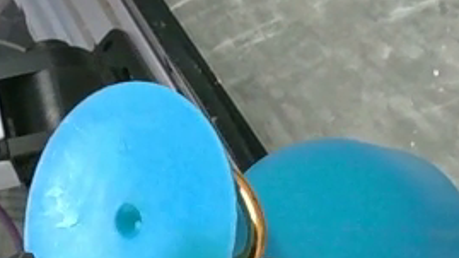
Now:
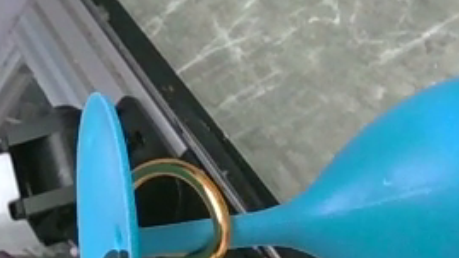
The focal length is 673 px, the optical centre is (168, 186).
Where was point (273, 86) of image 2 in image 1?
[274, 33]
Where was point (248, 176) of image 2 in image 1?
[239, 126]
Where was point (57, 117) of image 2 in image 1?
[46, 53]
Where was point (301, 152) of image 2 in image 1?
[297, 106]
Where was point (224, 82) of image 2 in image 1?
[221, 24]
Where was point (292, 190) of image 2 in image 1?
[284, 144]
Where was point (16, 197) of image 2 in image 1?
[0, 136]
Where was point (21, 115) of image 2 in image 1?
out of view
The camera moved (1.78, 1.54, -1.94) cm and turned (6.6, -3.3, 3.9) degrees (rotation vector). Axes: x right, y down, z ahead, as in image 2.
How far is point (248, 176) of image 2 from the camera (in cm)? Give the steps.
In image 1: (239, 126)
Lens distortion: small
Without the rotation = (239, 126) rotated by (-6.6, 3.3, -3.9) degrees = (276, 197)
Shift in x = 276 - 248 = 28 px
Pixels from centre = 276 - 168 = 108 px
Depth = (focal length * move right - pixels from centre * move ahead) / shift = (673 * 1.78 - 108 * (-1.94)) / 28 = (1197.94 - (-209.52)) / 28 = 1407.46 / 28 = 50.3 cm
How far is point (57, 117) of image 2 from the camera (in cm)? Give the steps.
In image 1: (46, 53)
Lens distortion: small
Without the rotation = (46, 53) rotated by (-6.6, 3.3, -3.9) degrees = (81, 140)
Shift in x = 81 - 57 = 24 px
Pixels from centre = 81 - 168 = -87 px
Depth = (focal length * move right - pixels from centre * move ahead) / shift = (673 * 1.78 - (-87) * (-1.94)) / 24 = (1197.94 - 168.78) / 24 = 1029.16 / 24 = 42.9 cm
